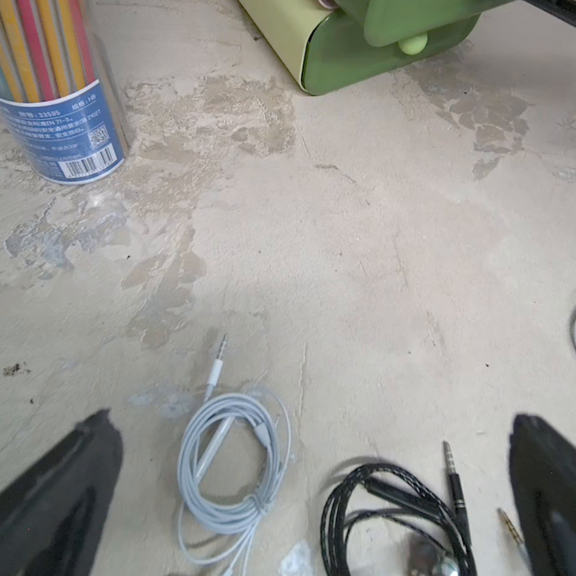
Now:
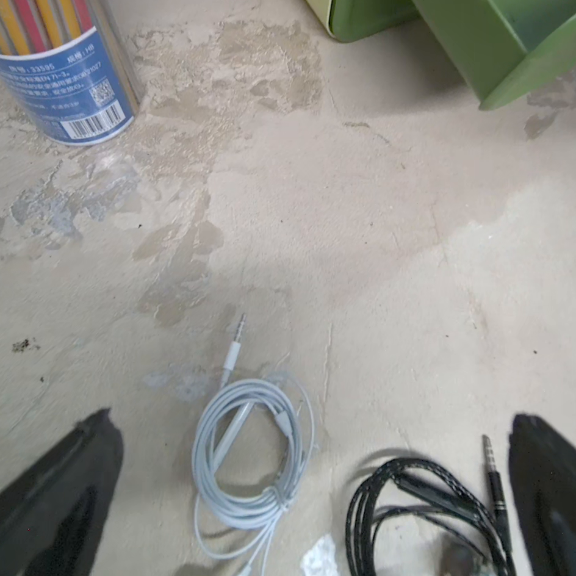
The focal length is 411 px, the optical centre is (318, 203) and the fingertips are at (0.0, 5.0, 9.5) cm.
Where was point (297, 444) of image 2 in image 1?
[275, 454]
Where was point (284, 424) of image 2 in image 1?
[263, 435]
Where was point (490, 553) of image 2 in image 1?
[451, 547]
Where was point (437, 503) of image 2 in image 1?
[403, 504]
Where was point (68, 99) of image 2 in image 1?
[67, 141]
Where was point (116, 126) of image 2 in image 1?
[108, 167]
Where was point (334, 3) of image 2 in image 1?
[305, 62]
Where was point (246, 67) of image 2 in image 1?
[227, 116]
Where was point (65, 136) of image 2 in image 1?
[60, 176]
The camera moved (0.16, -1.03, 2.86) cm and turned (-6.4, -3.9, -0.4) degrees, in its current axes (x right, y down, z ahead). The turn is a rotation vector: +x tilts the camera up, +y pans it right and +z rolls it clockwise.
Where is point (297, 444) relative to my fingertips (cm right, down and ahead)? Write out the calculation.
Same point in image 1: (275, 454)
Lens distortion: small
With the camera's turn undone = (275, 454) rotated by (6.4, 3.9, 0.4) degrees = (303, 394)
Parallax in y = 394 − 444 = -50 px
Pixels from centre = 394 − 203 = 191 px
Depth = (focal length × move down − pixels from centre × move ahead) / parallax = (411 × (-1.03) − 191 × 2.86) / (-50) = (-423.33 − 546.26) / (-50) = -969.59 / (-50) = 19.4 cm
Right of the camera ≈ -1.0 cm
Down from the camera ≈ 10.7 cm
Offset = (right, down, depth) − fingertips = (-1.0, 10.7, 19.4) − (0.0, 5.0, 9.5) = (-1.0, 5.7, 9.9) cm
Between the fingers? no
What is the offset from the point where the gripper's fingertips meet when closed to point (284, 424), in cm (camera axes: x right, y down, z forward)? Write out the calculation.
Same point in image 1: (263, 435)
Lens distortion: small
With the camera's turn undone = (263, 435) rotated by (6.4, 3.9, 0.4) degrees = (292, 376)
Parallax in y = 376 − 424 = -48 px
Pixels from centre = 376 − 203 = 173 px
Depth = (focal length × move down − pixels from centre × move ahead) / parallax = (411 × (-1.03) − 173 × 2.86) / (-48) = (-423.33 − 494.78) / (-48) = -918.11 / (-48) = 19.1 cm
Right of the camera ≈ -1.6 cm
Down from the camera ≈ 9.7 cm
Offset = (right, down, depth) − fingertips = (-1.6, 9.7, 19.1) − (0.0, 5.0, 9.5) = (-1.6, 4.7, 9.6) cm
Between the fingers? no
